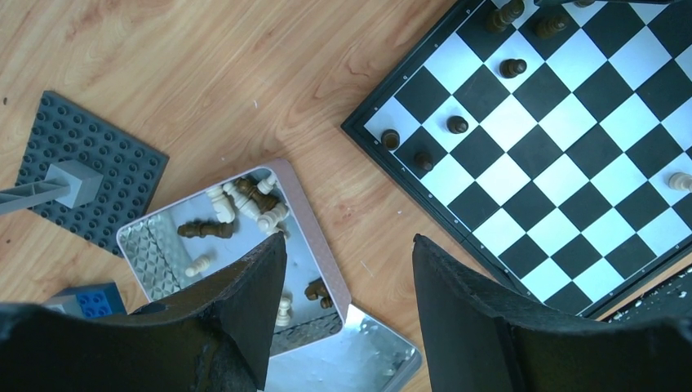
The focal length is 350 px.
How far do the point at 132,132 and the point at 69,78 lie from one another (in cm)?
7.5

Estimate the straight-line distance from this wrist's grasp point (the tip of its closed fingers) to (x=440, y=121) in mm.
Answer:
197

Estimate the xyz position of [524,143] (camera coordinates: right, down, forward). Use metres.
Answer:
(0.151, -0.049, 0.309)

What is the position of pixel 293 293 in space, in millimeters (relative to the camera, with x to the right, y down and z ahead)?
(-63, 101, 377)

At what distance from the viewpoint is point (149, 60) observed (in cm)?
32.9

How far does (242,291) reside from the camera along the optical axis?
0.286 feet

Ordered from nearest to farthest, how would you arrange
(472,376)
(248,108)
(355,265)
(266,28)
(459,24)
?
1. (472,376)
2. (459,24)
3. (266,28)
4. (248,108)
5. (355,265)

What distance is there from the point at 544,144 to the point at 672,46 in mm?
119

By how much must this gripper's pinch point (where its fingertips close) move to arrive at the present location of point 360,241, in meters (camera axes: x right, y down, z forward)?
(0.010, 0.026, 0.218)

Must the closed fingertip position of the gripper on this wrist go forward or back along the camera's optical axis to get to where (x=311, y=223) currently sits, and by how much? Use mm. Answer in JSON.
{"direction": "forward", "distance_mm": 188}

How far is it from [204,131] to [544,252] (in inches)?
13.77

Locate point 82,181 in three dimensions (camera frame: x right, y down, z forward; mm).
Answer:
(-252, -16, 326)

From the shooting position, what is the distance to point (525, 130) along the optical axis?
306 millimetres

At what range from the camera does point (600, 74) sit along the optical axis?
29.0 cm

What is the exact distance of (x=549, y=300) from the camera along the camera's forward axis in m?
0.350

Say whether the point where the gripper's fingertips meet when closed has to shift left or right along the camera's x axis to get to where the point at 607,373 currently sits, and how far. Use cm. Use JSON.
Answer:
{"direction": "right", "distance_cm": 3.2}

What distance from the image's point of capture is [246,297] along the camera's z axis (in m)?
0.090

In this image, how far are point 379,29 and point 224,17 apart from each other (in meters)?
0.140

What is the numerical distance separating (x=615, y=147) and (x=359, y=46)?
242 millimetres

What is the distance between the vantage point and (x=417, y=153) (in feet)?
1.036

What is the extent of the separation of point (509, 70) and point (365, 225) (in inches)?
7.48

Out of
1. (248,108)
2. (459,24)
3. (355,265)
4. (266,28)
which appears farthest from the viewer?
(355,265)

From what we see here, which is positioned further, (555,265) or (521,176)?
(555,265)

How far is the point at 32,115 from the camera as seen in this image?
0.350 m

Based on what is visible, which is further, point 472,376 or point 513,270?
point 513,270

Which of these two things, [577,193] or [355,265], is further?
[355,265]

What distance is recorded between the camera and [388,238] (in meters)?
0.364
